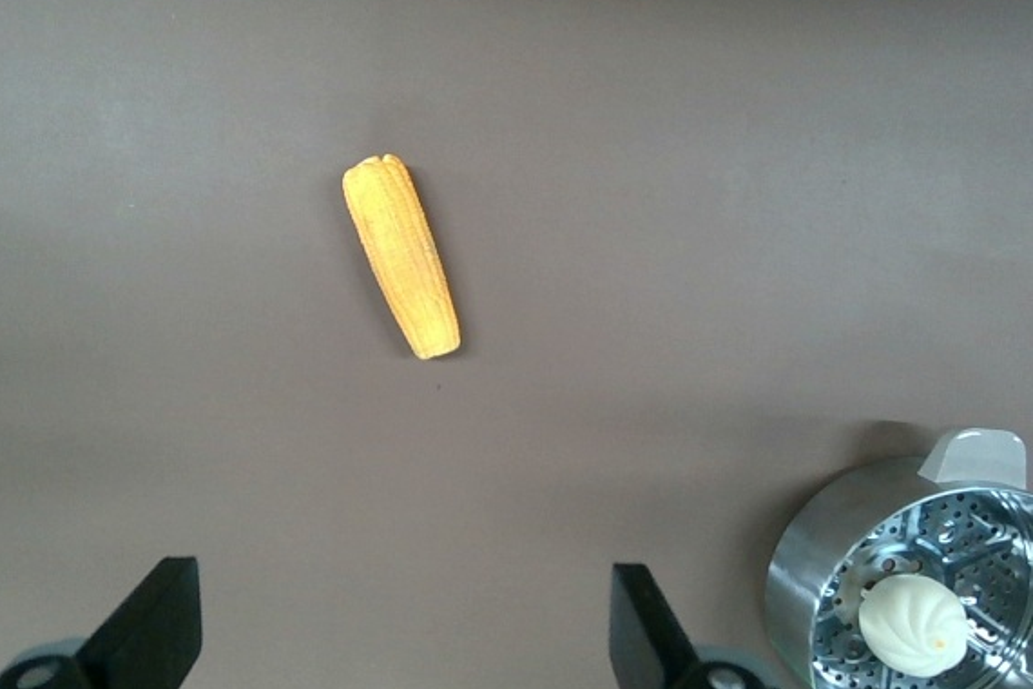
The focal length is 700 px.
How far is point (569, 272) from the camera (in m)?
0.557
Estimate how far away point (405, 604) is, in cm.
58.8
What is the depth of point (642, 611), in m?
0.125
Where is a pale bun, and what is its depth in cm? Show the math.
Location: (912, 615)
Edges: (868, 648), (960, 602)
Size in the image = sqrt((960 - 868)^2 + (648 - 602)^2) = 103 px
Physical size ≈ 7.9 cm
Depth = focal length * physical size / size in the image = 700 * 7.9 / 103 = 53.7 cm
